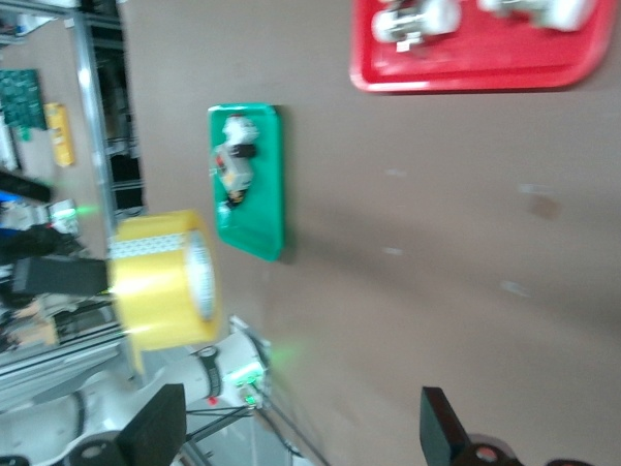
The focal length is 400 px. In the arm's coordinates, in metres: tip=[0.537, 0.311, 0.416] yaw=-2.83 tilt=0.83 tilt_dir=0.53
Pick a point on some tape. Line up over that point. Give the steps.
Tape: pixel (163, 279)
Where the gripper would land: (596, 228)
Gap right in the image ≈ -0.221 m
Gap up in the image ≈ -0.013 m
Image right, in the arm's axes = (cos(yaw), sin(yaw)) = (cos(-2.83), sin(-2.83)) = (-0.952, -0.307)
Image up, in the arm's axes = (-sin(yaw), cos(yaw)) = (0.307, -0.952)
Move = gap right × image right + gap up × image up = -0.221 × (-0.952, -0.307) + (-0.013) × (0.307, -0.952) = (0.206, 0.080) m
Goal = tip + move = (0.537, 0.311) + (0.206, 0.080) = (0.743, 0.391) m
Distance to move = √(0.206² + 0.080²) = 0.221 m
Lined up already (within 0.02 m)? 0.221 ≥ 0.02, so no
